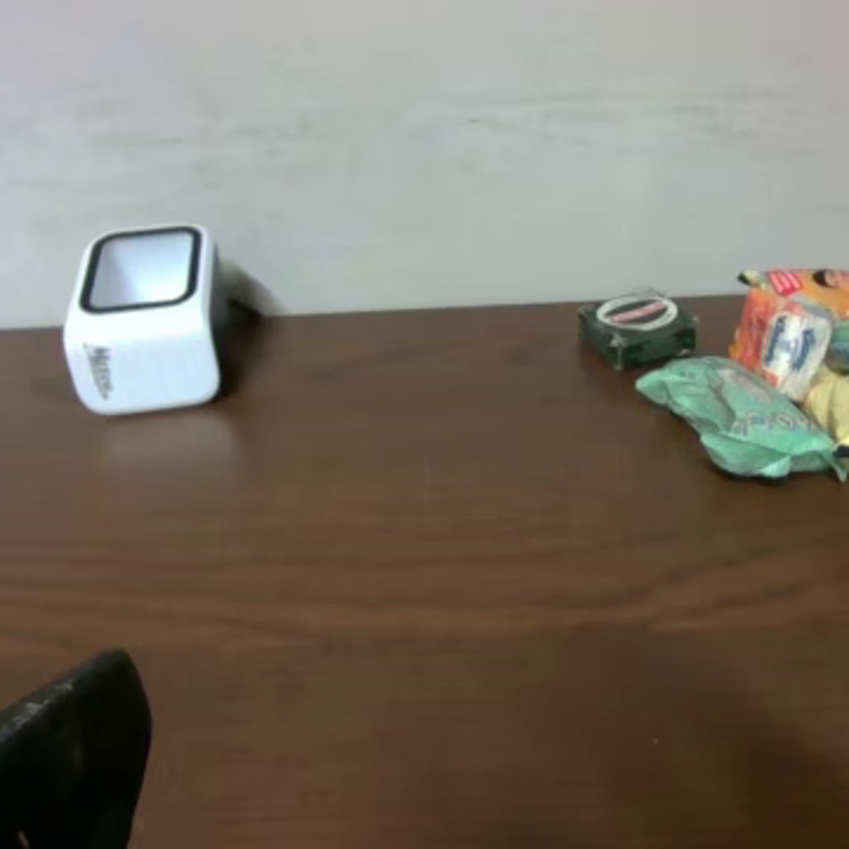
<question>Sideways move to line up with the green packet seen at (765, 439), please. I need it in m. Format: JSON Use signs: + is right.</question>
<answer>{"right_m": 0.126}</answer>
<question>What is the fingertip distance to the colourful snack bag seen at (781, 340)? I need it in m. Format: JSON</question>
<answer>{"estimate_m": 0.379}</answer>
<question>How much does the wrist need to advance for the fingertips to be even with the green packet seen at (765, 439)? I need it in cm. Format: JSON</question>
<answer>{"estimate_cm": 28.0}</answer>
